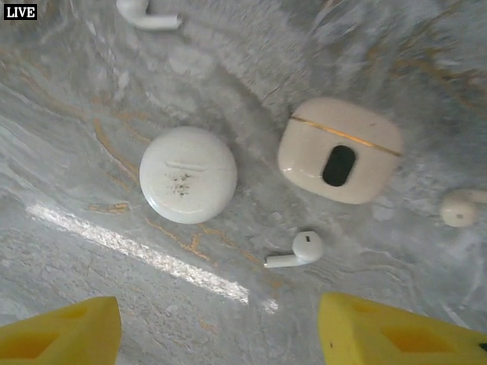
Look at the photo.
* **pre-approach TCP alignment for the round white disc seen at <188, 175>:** left by 1.4 cm and up by 0.5 cm
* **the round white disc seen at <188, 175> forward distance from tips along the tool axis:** 7.8 cm
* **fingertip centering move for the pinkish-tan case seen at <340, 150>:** right by 5.4 cm and up by 2.1 cm
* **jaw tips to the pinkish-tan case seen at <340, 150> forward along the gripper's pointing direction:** 7.2 cm
